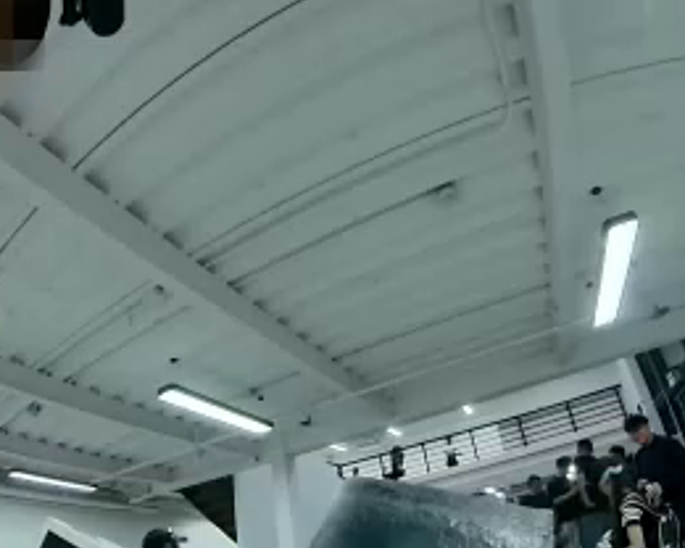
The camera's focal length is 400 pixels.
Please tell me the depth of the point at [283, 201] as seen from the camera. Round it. 206 cm
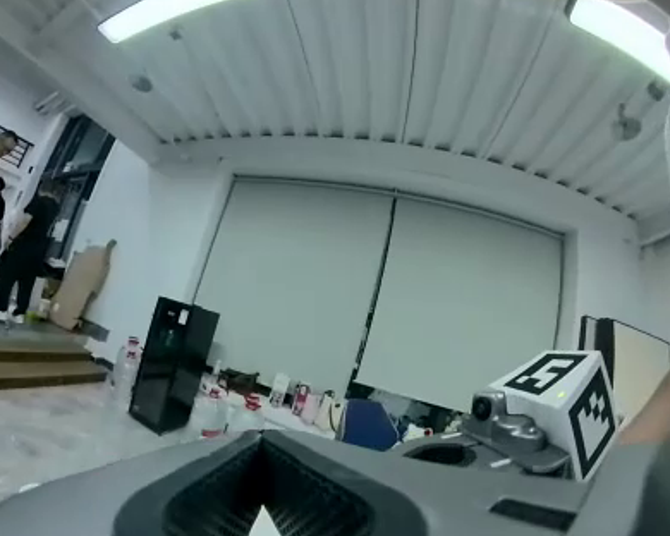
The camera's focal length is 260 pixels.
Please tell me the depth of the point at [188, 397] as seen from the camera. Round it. 174 cm
